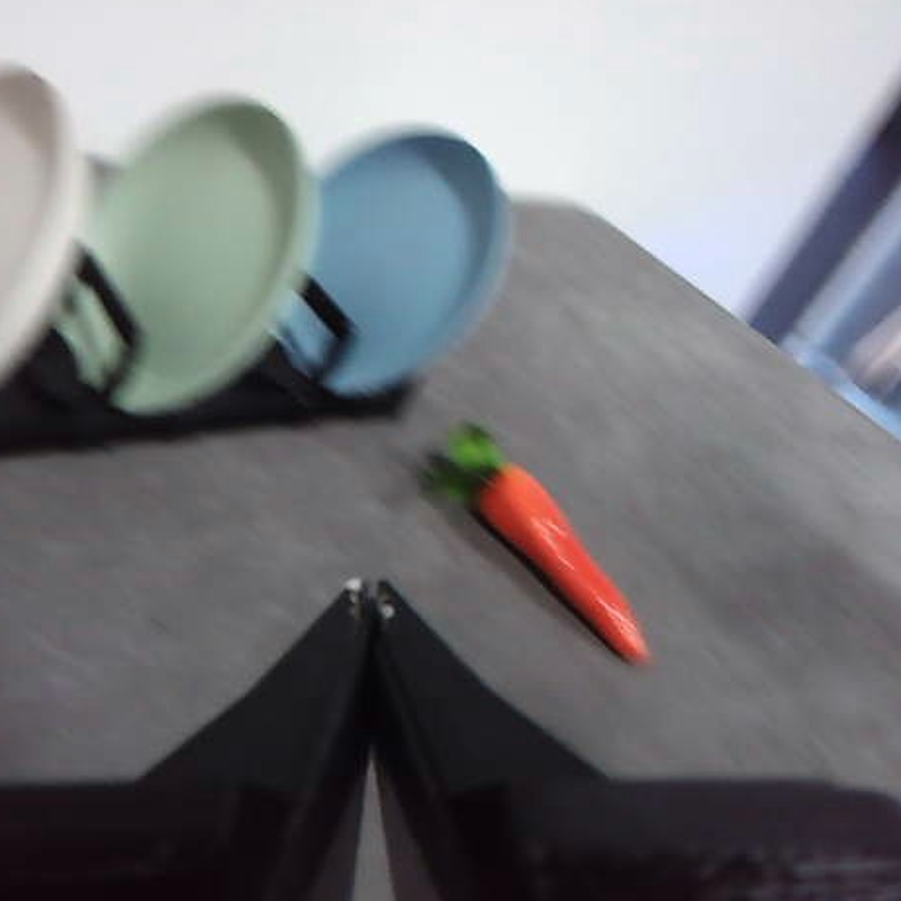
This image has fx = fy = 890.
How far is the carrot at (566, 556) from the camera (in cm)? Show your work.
Actual span: about 15.2 cm
Endpoints: (450, 451), (635, 618)
Span in the image = sqrt((635 - 450)^2 + (618 - 451)^2) = 249 px
Distance = focal length * actual span / span in the image = 890 * 15.2 / 249 = 54.3 cm
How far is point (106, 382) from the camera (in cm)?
51.3
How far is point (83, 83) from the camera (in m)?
0.78
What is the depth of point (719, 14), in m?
1.11
